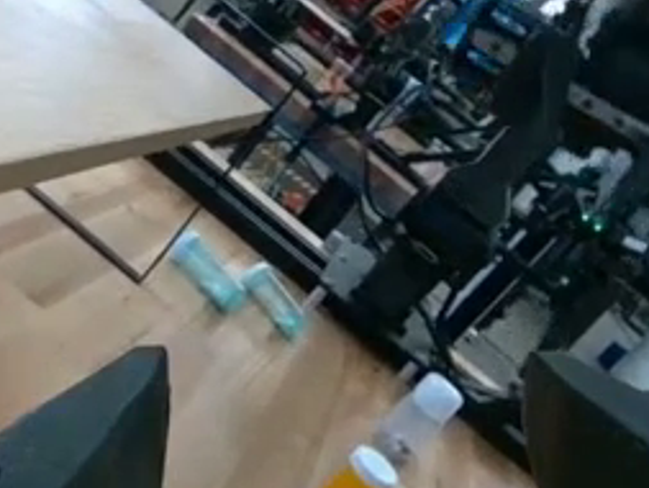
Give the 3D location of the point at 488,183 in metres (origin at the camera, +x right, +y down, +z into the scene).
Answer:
(0.141, -0.052, 0.729)

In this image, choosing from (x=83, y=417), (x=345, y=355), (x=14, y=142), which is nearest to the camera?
(x=83, y=417)

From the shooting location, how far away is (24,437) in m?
0.08

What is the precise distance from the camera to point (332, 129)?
1.84 meters

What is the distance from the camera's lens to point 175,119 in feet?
1.11

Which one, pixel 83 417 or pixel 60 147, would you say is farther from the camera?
pixel 60 147

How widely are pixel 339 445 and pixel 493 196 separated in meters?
0.28

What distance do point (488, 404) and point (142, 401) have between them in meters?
0.72

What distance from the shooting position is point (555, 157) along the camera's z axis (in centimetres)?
52.8

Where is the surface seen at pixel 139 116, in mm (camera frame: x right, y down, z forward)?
(-69, -47, 307)

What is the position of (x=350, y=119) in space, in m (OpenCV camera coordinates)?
(0.056, -0.284, 1.905)

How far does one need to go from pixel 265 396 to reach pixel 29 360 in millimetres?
180

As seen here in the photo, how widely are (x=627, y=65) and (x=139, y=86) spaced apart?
0.998 ft

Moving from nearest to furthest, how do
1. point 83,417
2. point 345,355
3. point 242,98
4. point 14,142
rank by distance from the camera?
point 83,417, point 14,142, point 242,98, point 345,355

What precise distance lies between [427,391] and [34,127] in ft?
1.38

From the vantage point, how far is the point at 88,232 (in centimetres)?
55.7

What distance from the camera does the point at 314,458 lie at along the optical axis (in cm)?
51.4

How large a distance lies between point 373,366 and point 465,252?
0.13 metres

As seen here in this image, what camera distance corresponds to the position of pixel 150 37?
1.393ft

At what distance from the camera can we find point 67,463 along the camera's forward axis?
2.79 inches

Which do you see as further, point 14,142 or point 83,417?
point 14,142

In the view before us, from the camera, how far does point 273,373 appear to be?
576 mm
